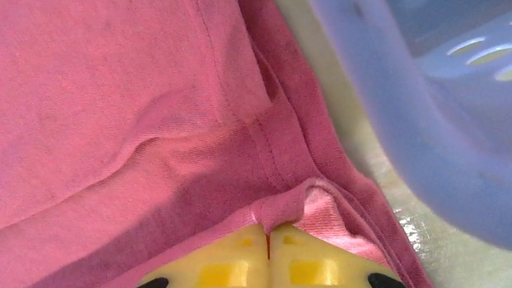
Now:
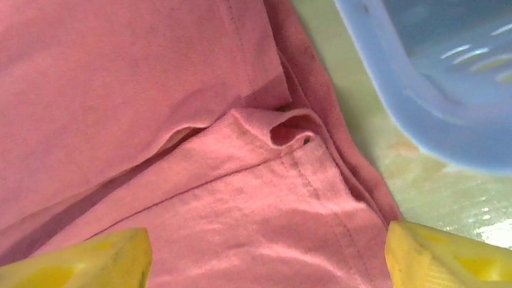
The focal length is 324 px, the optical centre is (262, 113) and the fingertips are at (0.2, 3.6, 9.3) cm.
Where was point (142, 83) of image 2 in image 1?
[103, 87]
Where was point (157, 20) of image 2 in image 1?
[113, 14]
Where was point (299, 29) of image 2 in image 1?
[279, 20]
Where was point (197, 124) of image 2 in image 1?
[164, 135]
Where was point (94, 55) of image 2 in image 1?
[46, 55]
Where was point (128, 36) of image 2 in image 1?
[82, 33]
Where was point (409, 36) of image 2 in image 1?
[409, 26]
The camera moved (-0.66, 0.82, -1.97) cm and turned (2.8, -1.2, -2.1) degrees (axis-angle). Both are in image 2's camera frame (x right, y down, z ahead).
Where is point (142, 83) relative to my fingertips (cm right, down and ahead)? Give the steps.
Match in image 1: (103, 87)
Lens distortion: small
Corrected for the turn = (103, 87) rotated by (-2.8, 1.2, 2.1) degrees = (113, 97)
Disparity in x = 113 - 142 = -29 px
Pixels from centre = 113 - 262 = -149 px
Depth = (focal length * move right - pixels from centre * move ahead) / disparity = (324 * (-0.66) - (-149) * (-1.97)) / (-29) = (-213.84 - 293.53) / (-29) = -507.37 / (-29) = 17.5 cm
Right of the camera = (x - centre x) * depth / focal length = (142 - 262) * 17.5 / 324 = -6.5 cm
Down from the camera = (y - centre y) * depth / focal length = (83 - 113) * 17.5 / 324 = -1.6 cm
From the fingertips = (right, down, depth) - fingertips = (-6.5, -1.6, 17.5) - (0.2, 3.6, 9.3) = (-6.7, -5.2, 8.2) cm
Would closing now pinch that exact spot? no
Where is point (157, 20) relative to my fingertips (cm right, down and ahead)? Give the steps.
Match in image 1: (113, 14)
Lens distortion: small
Corrected for the turn = (113, 14) rotated by (-2.8, 1.2, 2.1) degrees = (126, 27)
Disparity in x = 126 - 157 = -31 px
Pixels from centre = 126 - 262 = -136 px
Depth = (focal length * move right - pixels from centre * move ahead) / disparity = (324 * (-0.66) - (-136) * (-1.97)) / (-31) = (-213.84 - 267.92) / (-31) = -481.76 / (-31) = 15.5 cm
Right of the camera = (x - centre x) * depth / focal length = (157 - 262) * 15.5 / 324 = -5.0 cm
Down from the camera = (y - centre y) * depth / focal length = (20 - 113) * 15.5 / 324 = -4.4 cm
From the fingertips = (right, down, depth) - fingertips = (-5.0, -4.4, 15.5) - (0.2, 3.6, 9.3) = (-5.2, -8.0, 6.2) cm
Would closing now pinch that exact spot? no
